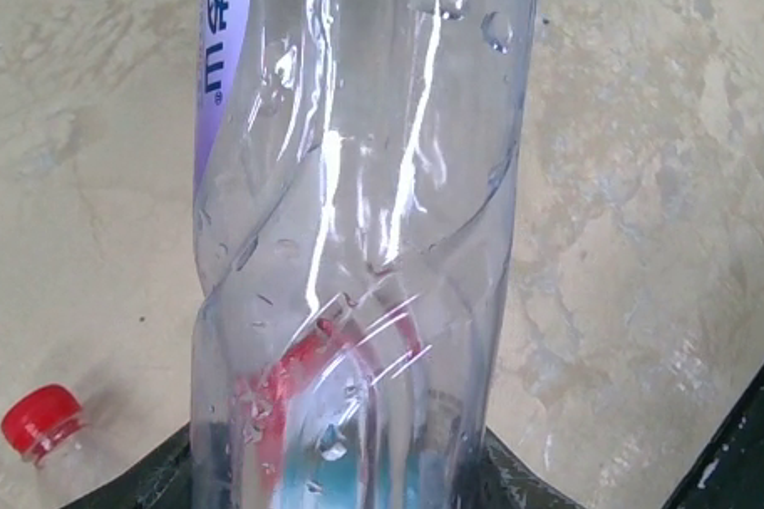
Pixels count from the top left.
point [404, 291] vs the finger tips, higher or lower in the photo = higher
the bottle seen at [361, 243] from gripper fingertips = 46 millimeters
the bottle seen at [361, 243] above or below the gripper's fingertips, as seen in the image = above
